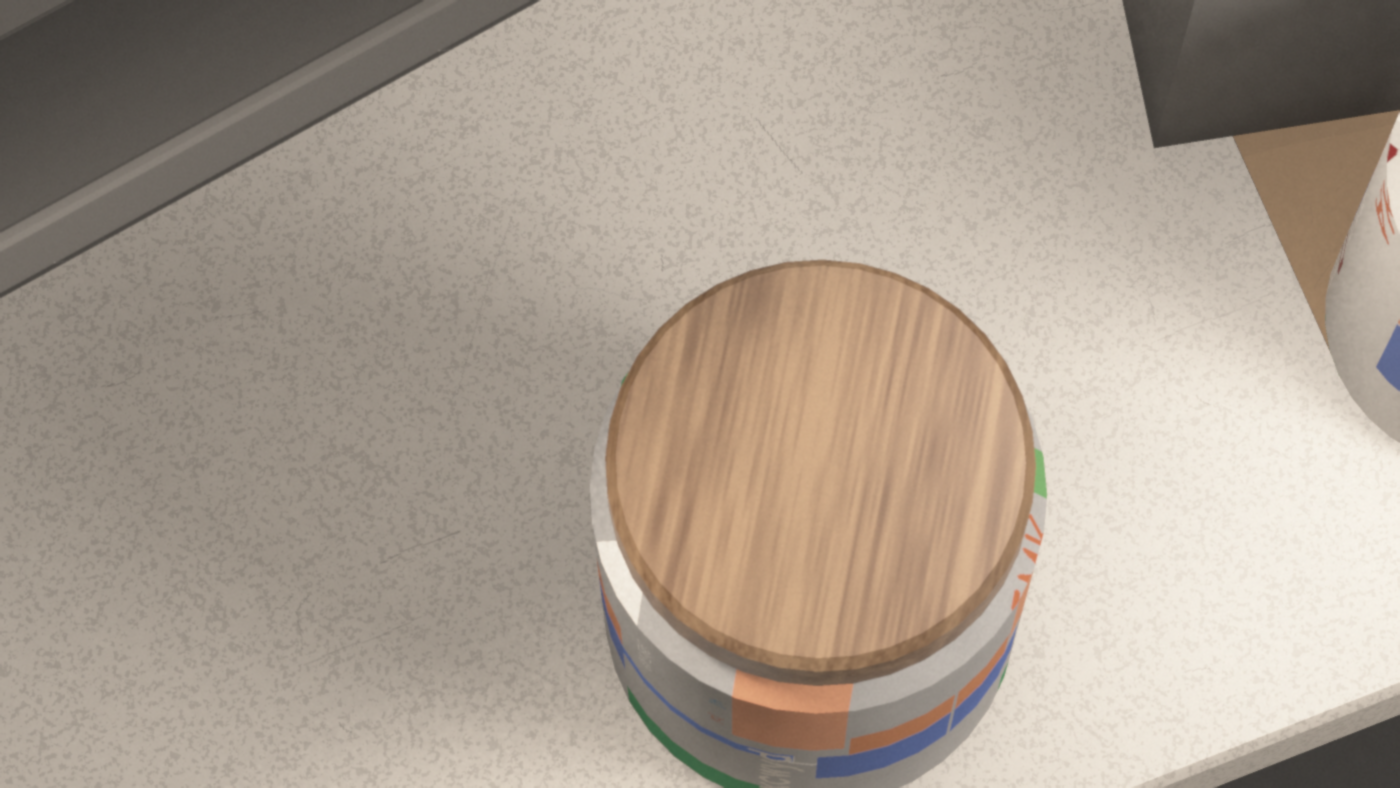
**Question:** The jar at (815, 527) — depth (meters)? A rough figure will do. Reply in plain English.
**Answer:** Seen from the camera, the jar at (815, 527) lies at a depth of 0.70 m.

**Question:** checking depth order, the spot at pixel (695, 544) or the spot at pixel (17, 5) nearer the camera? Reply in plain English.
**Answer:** Of the spot at pixel (695, 544) and the spot at pixel (17, 5), the camera is closer to the spot at pixel (695, 544).

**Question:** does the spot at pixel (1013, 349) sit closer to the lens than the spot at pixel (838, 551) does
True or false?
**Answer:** False.

